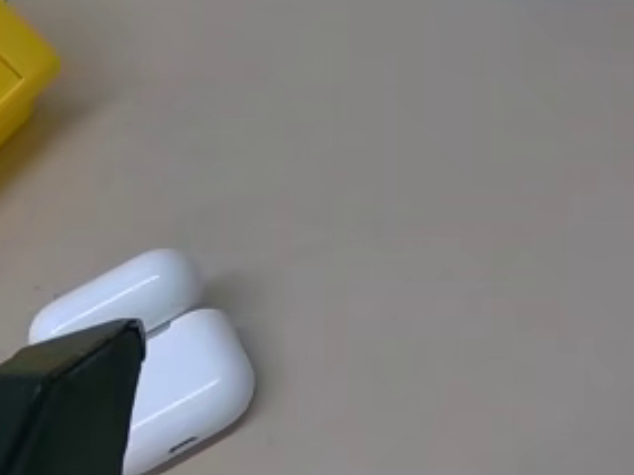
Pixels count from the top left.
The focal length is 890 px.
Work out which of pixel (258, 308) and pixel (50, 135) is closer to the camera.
Pixel (258, 308)
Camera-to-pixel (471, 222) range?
25.9 cm
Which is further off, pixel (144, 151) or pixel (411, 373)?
Pixel (144, 151)
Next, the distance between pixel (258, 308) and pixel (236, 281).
1.3 cm
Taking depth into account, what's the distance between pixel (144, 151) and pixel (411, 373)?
13.3 cm
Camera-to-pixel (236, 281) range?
26.7 cm
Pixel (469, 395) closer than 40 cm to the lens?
Yes
